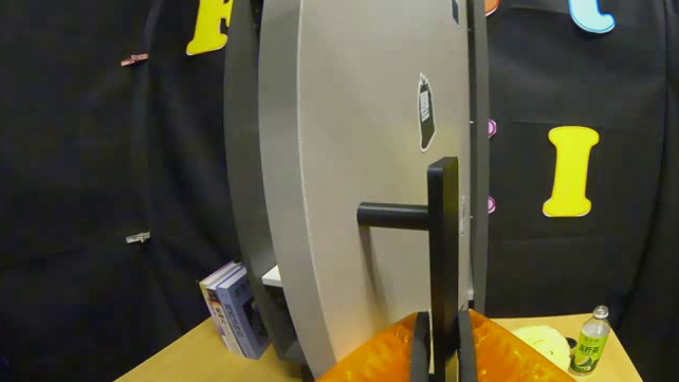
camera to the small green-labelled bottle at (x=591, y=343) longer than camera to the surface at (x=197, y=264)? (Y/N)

N

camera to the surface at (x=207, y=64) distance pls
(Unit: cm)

Its depth is about 100.9 cm.

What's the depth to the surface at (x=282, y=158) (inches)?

The surface at (x=282, y=158) sits about 4.0 in away.

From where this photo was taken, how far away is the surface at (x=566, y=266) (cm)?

Somewhere near 78.3 cm.

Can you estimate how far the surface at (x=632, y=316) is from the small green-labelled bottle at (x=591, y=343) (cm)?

Estimated: 53.7 cm.

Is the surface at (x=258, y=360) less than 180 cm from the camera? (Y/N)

Y

